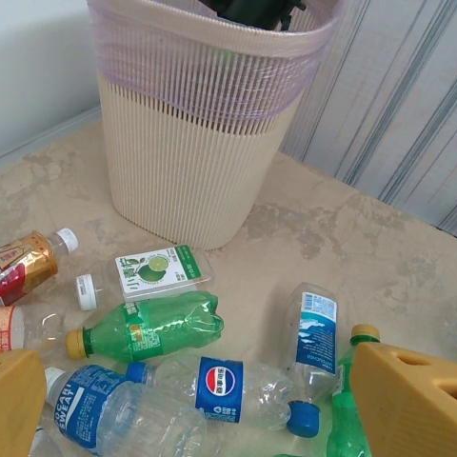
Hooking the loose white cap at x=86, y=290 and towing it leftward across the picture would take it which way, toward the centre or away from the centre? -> away from the centre
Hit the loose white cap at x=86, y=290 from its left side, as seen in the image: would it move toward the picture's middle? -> yes
